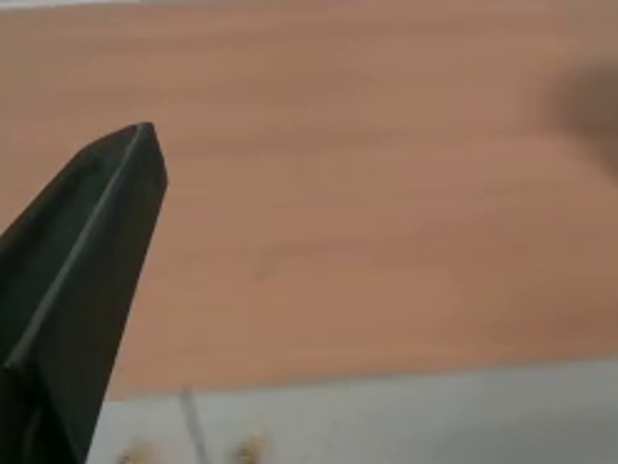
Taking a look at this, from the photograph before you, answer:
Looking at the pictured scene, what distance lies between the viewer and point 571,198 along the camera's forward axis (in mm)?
632

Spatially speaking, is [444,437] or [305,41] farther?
[305,41]

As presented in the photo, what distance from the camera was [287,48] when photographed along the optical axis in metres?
0.878

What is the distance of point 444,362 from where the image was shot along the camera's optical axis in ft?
1.717

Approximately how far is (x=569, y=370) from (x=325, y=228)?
209mm

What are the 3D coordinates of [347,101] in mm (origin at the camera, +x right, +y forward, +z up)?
(38, 780, 126)

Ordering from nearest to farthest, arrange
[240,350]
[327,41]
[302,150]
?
[240,350] < [302,150] < [327,41]

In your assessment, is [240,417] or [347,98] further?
[347,98]

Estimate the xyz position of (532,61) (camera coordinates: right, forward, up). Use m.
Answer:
(0.231, 0.818, 0.177)

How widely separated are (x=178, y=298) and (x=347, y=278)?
11.9cm

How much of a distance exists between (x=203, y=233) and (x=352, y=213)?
0.116m

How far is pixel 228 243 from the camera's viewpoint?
0.629 metres

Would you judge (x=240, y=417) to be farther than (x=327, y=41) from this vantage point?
No

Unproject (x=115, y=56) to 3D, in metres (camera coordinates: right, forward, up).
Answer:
(-0.205, 0.896, 0.189)

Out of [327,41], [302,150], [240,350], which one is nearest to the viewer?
[240,350]

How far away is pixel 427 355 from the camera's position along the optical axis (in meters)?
0.525

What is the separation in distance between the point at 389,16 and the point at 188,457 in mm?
548

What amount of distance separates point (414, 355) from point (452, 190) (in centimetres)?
17.7

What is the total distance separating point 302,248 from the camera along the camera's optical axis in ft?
2.019

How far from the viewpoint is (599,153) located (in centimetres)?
67.8

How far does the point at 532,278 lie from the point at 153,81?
45.7 centimetres

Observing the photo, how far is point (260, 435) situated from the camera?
1.934 feet

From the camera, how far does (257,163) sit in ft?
2.321
